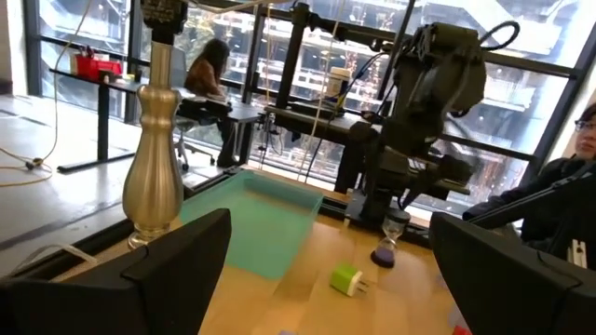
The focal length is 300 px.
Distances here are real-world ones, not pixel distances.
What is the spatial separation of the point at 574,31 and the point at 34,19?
6.024m

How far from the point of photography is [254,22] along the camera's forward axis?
3.331m

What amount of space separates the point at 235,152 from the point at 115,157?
1.268 m

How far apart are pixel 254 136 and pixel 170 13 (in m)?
2.192

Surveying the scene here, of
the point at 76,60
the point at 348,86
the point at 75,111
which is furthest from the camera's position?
the point at 75,111

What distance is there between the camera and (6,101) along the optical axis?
375.8 cm

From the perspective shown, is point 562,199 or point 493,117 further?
point 493,117

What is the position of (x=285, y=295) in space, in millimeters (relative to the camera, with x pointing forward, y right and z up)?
(420, -21, -174)

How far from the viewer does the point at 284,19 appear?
3.275m

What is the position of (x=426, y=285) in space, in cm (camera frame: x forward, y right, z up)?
(52.0, 21.7, -19.9)

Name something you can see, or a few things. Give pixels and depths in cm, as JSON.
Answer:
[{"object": "person", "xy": [579, 187], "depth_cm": 54.3}]

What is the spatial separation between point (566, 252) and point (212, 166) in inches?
124.66

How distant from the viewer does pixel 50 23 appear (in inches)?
150.43

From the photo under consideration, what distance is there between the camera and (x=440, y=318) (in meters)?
0.443

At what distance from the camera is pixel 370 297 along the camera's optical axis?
1.497 feet

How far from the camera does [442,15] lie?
292.5cm

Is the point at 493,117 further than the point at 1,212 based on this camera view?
Yes

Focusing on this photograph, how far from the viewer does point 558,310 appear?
58mm
